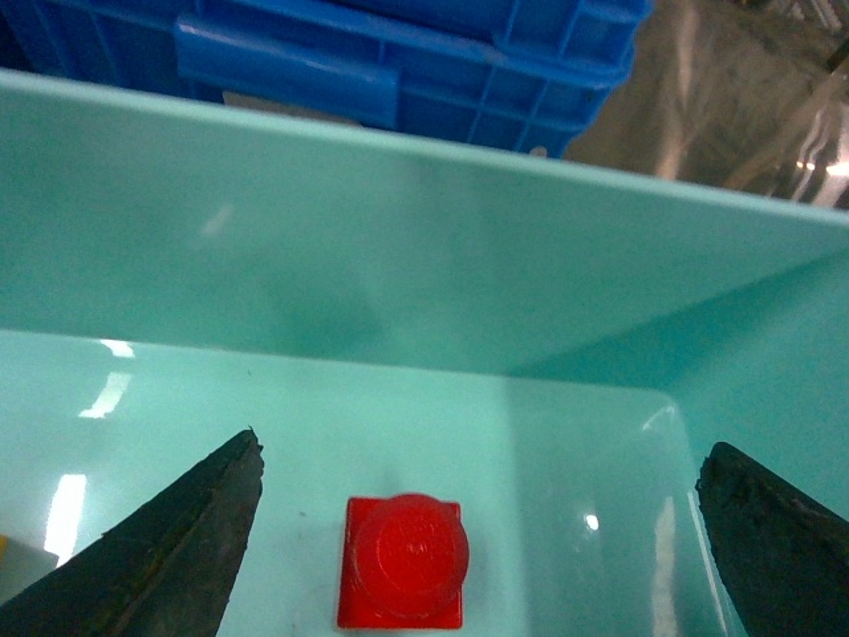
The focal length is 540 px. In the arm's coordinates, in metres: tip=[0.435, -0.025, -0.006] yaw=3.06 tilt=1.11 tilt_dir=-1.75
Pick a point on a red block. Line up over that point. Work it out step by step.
Red block: pixel (403, 580)
Spot straight below the gripper: (445, 496)
Error right in the image ~ -0.009 m
Error up in the image ~ -0.019 m
Image right, in the arm's axes = (cos(yaw), sin(yaw)) = (cos(3.06), sin(3.06)) = (-0.997, 0.082)
Image up, in the arm's axes = (-sin(yaw), cos(yaw)) = (-0.082, -0.997)
Move = error right * image right + error up * image up = -0.009 * (-0.997, 0.082) + (-0.019) * (-0.082, -0.997) = (0.011, 0.018) m
Target = tip + move = (0.435, -0.025) + (0.011, 0.018) = (0.446, -0.007) m
Length of the move = sqrt(0.011**2 + 0.018**2) = 0.021 m
Lined up before moving (within 0.02 m)? 0.021 >= 0.02, so no
